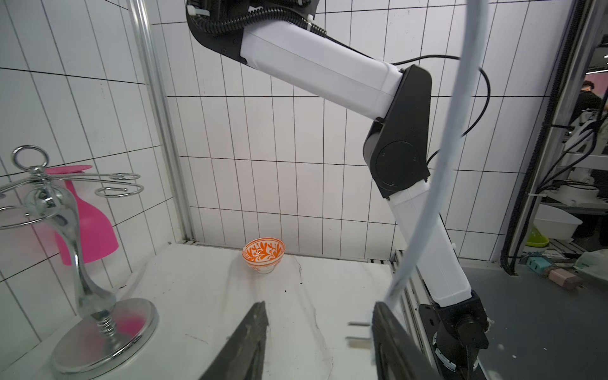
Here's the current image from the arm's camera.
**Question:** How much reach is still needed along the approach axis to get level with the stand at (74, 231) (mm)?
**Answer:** about 210mm

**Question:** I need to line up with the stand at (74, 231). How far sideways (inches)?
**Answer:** left: 15in

